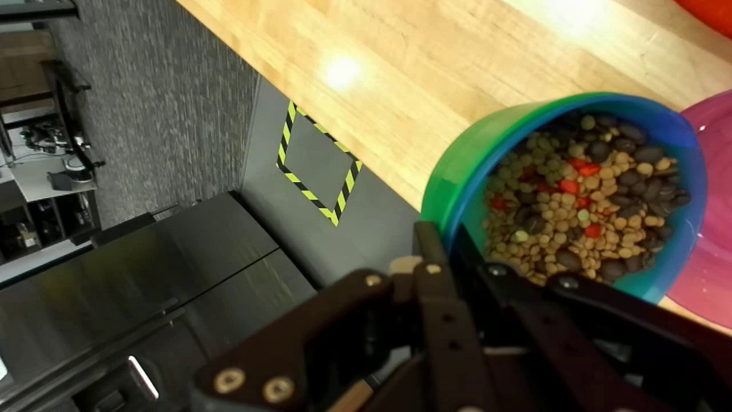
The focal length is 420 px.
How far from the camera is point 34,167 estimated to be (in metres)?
3.989

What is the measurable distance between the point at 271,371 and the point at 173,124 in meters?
3.046

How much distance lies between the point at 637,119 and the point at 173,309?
7.021 feet

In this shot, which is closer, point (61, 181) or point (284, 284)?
point (284, 284)

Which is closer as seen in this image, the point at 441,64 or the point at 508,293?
the point at 508,293

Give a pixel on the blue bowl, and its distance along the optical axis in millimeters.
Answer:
[466, 160], 155 millimeters

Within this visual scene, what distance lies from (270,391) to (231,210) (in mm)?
2539

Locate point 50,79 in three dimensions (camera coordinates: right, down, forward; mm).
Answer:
(-2790, -1118, 3710)

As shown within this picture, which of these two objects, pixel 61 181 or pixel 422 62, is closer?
pixel 422 62

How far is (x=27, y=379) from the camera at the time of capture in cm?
158.4

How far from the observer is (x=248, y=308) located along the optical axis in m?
2.118

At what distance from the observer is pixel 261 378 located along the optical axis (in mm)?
83

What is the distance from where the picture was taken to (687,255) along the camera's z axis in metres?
0.187

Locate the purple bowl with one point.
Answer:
(717, 251)

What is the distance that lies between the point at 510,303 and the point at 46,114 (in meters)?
4.971

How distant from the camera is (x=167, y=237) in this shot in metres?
2.232

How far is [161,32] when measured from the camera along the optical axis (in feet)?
7.908

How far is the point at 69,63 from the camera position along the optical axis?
361.6 centimetres

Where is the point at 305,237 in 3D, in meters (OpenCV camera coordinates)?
(-0.339, 0.178, 2.335)
